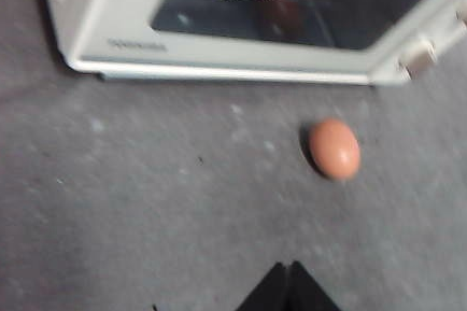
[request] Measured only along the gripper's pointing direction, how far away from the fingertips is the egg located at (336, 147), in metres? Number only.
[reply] 0.312
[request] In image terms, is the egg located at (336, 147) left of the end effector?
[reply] Nope
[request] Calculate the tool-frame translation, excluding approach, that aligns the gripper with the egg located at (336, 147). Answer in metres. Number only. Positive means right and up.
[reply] 0.042, -0.075
